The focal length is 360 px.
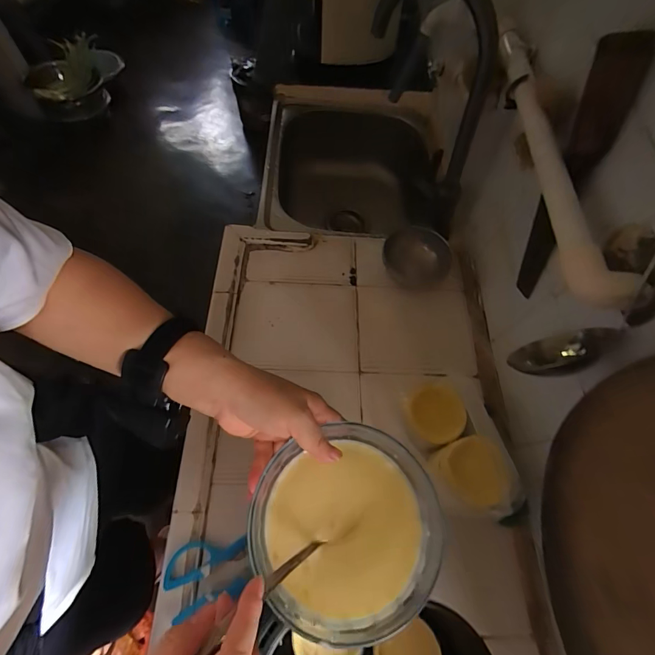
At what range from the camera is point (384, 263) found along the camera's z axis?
1.968 ft

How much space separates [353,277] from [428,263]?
124 mm

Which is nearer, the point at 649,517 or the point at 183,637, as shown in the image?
the point at 183,637

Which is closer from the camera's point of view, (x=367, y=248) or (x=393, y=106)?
(x=367, y=248)

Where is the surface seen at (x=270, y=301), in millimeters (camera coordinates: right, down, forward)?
(-90, -42, 567)

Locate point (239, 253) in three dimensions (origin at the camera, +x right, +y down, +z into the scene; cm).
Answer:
(-14.6, -12.4, 59.3)

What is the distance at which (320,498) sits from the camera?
0.302 m

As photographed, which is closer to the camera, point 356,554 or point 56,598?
point 356,554

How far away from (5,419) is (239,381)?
0.137 metres

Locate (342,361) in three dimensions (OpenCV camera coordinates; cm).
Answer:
(2.1, 5.0, 53.4)

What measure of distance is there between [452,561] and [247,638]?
1.147 ft

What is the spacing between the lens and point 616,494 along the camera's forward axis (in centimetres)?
26.2

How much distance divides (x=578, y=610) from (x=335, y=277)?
466mm

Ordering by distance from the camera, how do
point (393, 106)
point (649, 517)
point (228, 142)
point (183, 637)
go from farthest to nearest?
1. point (228, 142)
2. point (393, 106)
3. point (649, 517)
4. point (183, 637)

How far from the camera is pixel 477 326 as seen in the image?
1.883ft

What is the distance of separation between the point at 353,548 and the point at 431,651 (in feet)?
0.631

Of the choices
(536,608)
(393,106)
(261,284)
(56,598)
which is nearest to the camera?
(56,598)

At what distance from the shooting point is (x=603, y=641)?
264mm

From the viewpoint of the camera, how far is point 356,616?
26.6cm

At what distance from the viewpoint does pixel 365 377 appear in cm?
52.5

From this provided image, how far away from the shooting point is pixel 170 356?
28.6cm

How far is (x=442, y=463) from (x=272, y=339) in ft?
0.941

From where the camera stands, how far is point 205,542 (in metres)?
0.409
